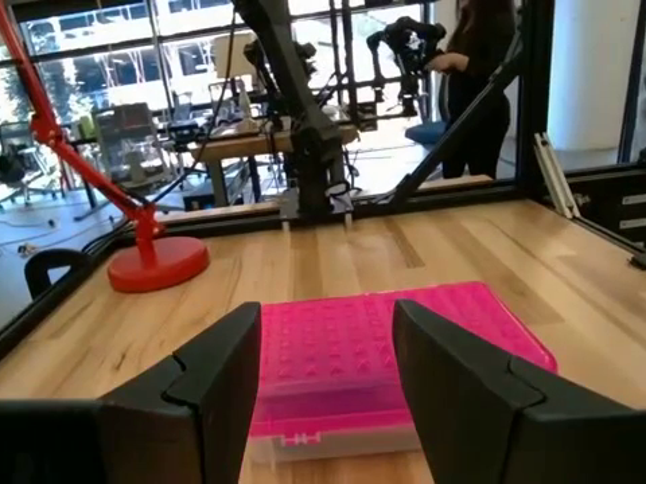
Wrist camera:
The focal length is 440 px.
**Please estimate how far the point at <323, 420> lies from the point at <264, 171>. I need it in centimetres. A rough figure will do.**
The real-world distance between the point at <323, 420> and the point at <264, 171> is approximately 304 cm.

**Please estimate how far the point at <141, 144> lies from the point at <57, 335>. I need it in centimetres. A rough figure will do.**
The real-world distance between the point at <141, 144> and the point at <57, 335> is approximately 340 cm.

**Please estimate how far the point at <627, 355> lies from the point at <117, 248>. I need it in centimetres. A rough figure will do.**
The real-world distance between the point at <627, 355> and the point at <117, 248> is approximately 72 cm.

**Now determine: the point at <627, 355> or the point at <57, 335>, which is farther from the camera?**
Between the point at <627, 355> and the point at <57, 335>, the one lying at greater depth is the point at <57, 335>.

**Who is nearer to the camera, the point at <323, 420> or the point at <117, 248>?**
Of the point at <323, 420> and the point at <117, 248>, the shallower in depth is the point at <323, 420>.

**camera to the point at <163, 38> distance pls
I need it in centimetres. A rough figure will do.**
The z-distance from the camera to the point at <163, 38> is 401 cm.

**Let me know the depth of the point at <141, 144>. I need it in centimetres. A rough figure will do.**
The photo places the point at <141, 144> at a depth of 353 cm.

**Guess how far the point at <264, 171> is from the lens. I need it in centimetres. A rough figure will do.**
The point at <264, 171> lies at roughly 321 cm from the camera.

